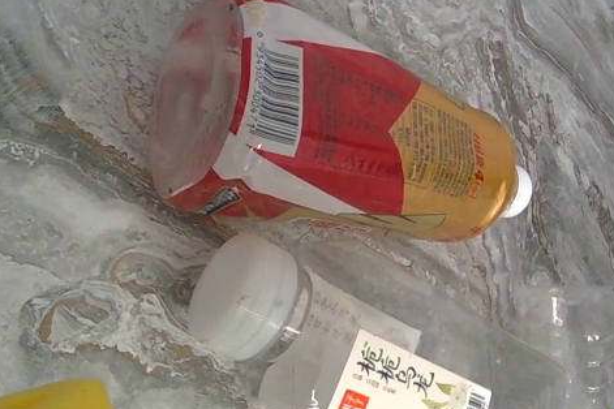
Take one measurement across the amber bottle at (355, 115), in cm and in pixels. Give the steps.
True size ≈ 14.2 cm
Endpoints: (156, 96), (506, 131)
Size in the image = sqrt((506 - 156)^2 + (131 - 96)^2) = 352 px
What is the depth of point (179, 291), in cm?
18.6
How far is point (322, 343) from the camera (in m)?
0.17
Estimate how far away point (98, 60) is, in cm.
17.5
